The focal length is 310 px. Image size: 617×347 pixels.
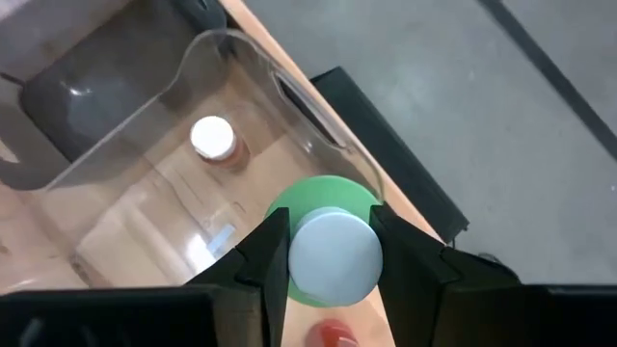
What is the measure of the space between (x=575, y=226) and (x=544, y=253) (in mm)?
171

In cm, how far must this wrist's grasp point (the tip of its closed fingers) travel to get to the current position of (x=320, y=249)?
2.1

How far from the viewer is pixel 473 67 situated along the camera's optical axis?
1.284 metres

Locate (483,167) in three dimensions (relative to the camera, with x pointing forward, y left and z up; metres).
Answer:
(1.250, -0.705, 0.024)

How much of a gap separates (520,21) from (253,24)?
4.841ft

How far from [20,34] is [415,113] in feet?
3.929

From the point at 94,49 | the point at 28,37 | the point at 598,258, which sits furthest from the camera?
the point at 598,258

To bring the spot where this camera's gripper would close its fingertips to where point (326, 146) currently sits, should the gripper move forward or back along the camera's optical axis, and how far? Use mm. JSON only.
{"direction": "forward", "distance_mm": 201}

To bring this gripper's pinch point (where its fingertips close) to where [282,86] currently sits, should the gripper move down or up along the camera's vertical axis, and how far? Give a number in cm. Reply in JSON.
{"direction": "up", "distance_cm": 8.2}

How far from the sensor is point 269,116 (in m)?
0.315

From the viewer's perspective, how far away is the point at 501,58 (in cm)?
129.8

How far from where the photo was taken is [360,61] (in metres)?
1.247

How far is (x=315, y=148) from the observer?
0.315 meters

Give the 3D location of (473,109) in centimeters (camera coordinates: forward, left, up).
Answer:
(126.8, -67.6, 26.0)

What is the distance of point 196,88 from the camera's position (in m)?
0.282

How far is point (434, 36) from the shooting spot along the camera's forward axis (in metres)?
1.281

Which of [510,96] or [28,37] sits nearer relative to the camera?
[28,37]

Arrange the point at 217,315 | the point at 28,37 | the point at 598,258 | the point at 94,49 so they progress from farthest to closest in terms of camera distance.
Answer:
the point at 598,258
the point at 94,49
the point at 28,37
the point at 217,315

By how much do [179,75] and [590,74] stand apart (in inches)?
68.26

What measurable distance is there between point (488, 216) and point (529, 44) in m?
0.753

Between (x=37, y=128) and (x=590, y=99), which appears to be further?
(x=590, y=99)

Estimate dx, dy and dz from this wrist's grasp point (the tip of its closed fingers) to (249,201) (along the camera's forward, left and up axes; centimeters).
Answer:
(19.8, 6.7, -0.9)

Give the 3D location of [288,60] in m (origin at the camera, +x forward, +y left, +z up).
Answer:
(0.321, 0.019, 0.116)

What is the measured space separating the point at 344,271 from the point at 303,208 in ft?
0.099

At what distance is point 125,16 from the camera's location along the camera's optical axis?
311mm

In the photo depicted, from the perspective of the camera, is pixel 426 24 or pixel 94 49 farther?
pixel 426 24

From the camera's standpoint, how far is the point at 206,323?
0.113 feet
